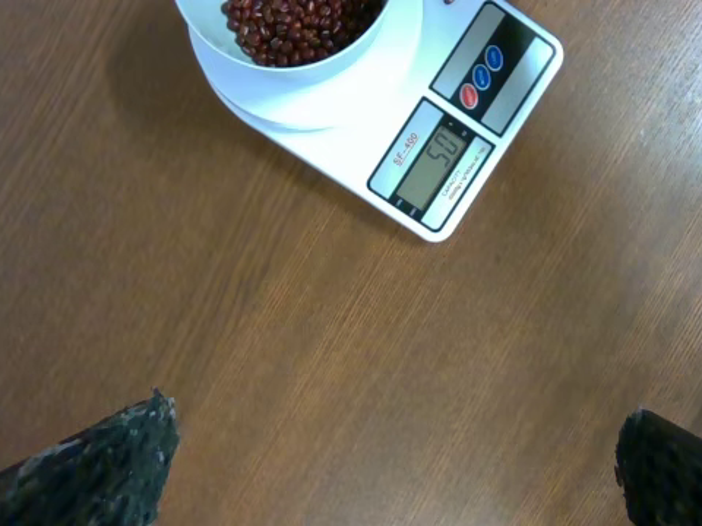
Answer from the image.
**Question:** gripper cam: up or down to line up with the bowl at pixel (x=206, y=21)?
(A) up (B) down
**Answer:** (A)

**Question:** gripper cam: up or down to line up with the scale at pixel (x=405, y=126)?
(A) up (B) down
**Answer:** (A)

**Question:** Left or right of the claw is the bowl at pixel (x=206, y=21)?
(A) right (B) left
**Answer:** (B)

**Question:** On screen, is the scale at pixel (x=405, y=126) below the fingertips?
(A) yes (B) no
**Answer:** (B)

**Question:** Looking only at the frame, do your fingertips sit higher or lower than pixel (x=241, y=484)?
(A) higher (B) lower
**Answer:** (A)

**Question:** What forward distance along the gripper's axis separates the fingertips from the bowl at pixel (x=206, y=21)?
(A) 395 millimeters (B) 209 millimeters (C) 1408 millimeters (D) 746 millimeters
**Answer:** (B)

